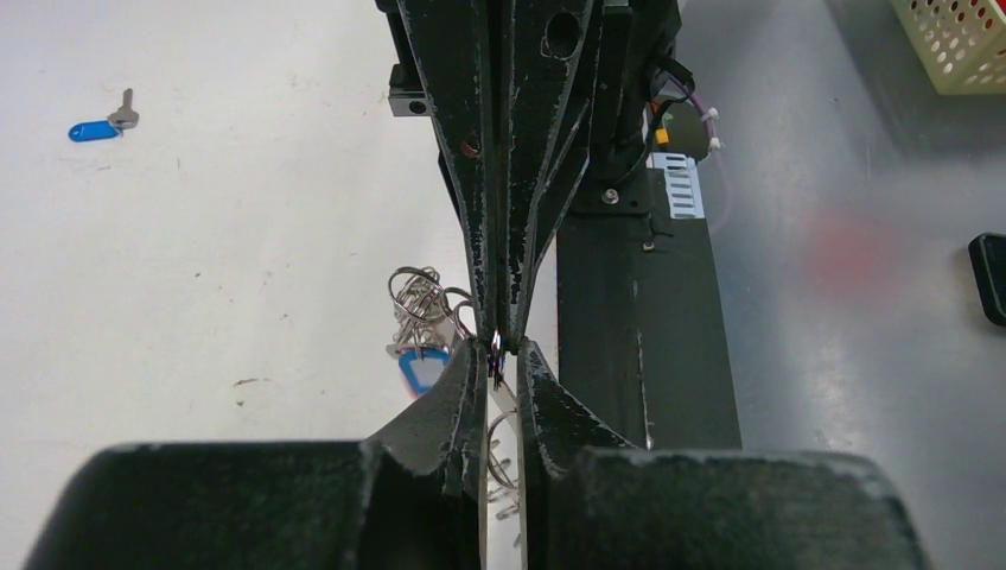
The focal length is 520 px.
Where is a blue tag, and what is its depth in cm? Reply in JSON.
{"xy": [89, 131], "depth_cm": 47.8}
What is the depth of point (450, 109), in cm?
12.4
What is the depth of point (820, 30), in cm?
55.0
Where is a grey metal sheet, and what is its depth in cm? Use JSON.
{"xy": [853, 189], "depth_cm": 45.8}
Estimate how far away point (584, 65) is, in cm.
15.0
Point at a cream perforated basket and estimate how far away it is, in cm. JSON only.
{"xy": [955, 29], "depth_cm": 47.8}
